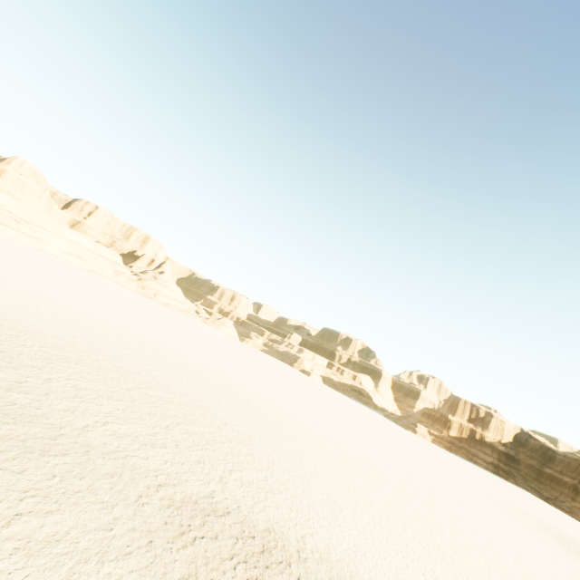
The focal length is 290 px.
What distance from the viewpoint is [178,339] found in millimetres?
39906

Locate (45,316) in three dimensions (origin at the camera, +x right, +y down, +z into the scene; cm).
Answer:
(-1717, 188, 2039)

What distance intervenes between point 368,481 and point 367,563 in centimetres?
1010

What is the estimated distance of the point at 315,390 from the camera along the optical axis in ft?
219

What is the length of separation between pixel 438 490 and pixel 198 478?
27.1 metres

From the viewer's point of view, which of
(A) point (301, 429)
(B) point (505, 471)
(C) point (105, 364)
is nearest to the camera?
(C) point (105, 364)

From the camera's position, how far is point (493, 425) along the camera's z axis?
77.9 meters

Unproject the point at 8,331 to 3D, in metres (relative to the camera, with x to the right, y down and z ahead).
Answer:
(-14.43, 2.12, 14.88)

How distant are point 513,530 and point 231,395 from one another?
28.6 metres

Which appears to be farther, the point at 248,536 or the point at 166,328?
the point at 166,328

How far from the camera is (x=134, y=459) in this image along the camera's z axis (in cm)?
973

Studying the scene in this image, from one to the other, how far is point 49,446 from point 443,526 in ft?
72.4

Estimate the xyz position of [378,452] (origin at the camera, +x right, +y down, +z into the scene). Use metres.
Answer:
(9.49, 17.47, 31.14)

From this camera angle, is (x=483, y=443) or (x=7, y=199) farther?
(x=483, y=443)

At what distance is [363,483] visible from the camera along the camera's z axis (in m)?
18.9

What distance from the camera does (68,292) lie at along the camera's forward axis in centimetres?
3403

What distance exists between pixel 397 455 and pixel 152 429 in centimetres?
3293

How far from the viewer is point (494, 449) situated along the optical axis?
74375mm

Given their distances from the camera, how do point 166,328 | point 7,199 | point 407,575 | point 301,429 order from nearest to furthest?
point 407,575, point 301,429, point 166,328, point 7,199

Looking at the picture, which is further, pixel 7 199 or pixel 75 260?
pixel 75 260

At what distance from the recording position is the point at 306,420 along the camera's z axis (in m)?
29.1

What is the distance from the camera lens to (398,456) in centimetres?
3494

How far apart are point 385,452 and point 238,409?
2127cm
